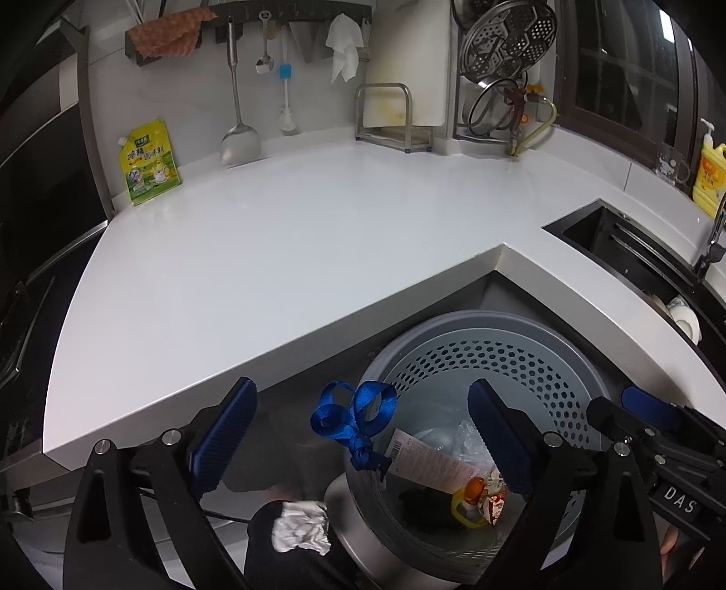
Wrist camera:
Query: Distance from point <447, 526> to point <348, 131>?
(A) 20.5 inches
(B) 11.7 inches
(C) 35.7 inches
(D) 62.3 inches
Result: C
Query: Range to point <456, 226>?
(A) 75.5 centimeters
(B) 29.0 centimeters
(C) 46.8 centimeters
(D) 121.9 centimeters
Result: B
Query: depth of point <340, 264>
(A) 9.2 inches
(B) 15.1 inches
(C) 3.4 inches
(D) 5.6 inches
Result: A
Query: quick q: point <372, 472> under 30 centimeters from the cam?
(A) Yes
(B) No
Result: A
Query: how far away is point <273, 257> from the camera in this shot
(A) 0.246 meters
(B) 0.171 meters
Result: A
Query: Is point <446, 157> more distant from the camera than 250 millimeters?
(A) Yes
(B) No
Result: A
